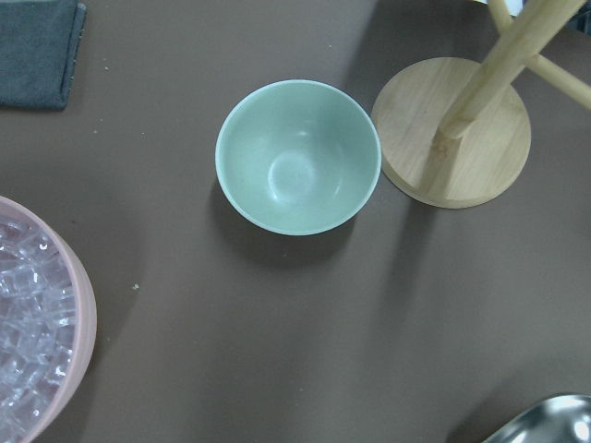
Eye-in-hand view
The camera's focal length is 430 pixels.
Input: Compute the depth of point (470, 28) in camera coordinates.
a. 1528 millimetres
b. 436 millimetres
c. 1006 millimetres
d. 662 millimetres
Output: b.
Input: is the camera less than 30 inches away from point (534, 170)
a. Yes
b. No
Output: a.
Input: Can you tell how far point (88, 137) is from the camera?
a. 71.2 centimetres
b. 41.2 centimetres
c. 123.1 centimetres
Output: b.
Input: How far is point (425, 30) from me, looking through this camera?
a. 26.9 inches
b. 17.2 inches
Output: b.
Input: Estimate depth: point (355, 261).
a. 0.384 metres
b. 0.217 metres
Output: a.
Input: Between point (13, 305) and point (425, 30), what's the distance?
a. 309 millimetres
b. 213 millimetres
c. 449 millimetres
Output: c.
